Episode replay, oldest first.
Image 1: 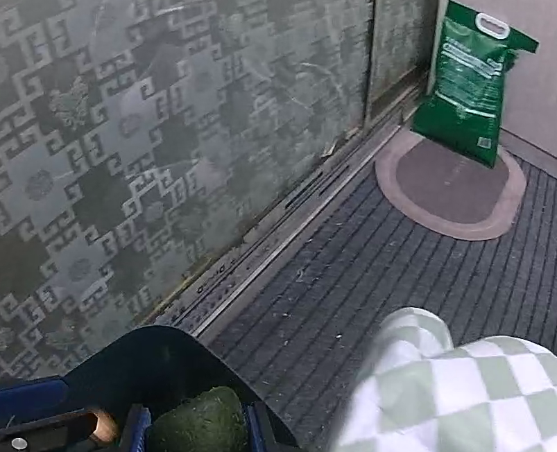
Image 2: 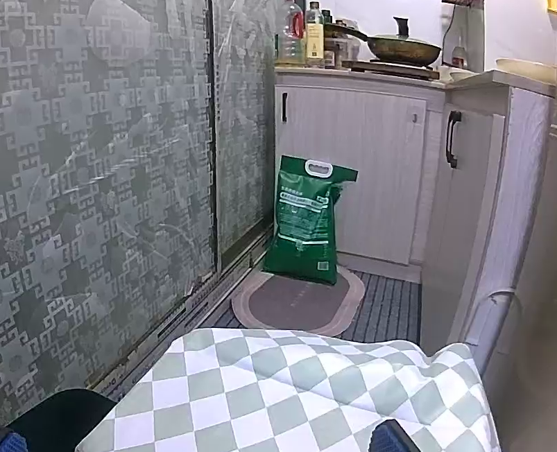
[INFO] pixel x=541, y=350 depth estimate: 39.6cm
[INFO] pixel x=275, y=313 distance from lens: 129.3cm
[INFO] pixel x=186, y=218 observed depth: 102.9cm
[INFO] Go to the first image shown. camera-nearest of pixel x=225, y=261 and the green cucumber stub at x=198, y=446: The green cucumber stub at x=198, y=446
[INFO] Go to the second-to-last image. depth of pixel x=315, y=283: 79.8cm
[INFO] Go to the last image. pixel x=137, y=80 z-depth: 76.2cm
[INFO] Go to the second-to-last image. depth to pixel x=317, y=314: 74.7cm
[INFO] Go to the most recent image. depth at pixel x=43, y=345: 59.0cm
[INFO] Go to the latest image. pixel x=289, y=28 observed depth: 142.2cm
